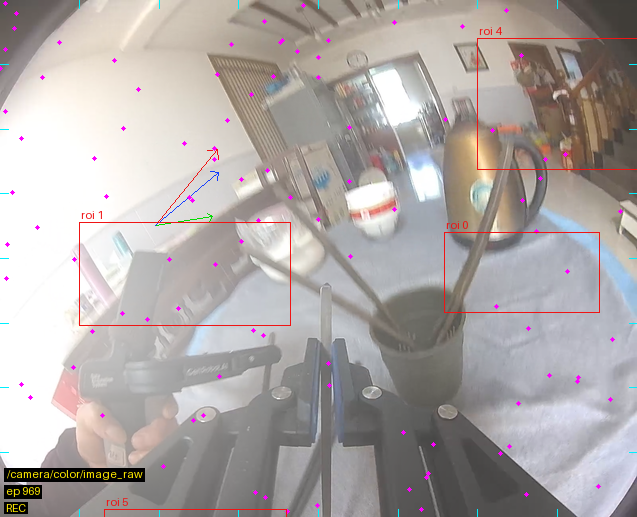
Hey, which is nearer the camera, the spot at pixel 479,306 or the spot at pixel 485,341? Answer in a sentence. I'd say the spot at pixel 485,341.
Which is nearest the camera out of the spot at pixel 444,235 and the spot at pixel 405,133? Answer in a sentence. The nearer one is the spot at pixel 444,235.
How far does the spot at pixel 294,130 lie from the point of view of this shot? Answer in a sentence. That's 254 centimetres.
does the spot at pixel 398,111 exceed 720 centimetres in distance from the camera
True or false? false
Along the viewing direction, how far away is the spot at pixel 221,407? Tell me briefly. Looks like 30 centimetres.
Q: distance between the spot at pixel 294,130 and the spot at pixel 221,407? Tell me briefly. Around 301 centimetres, point to point.
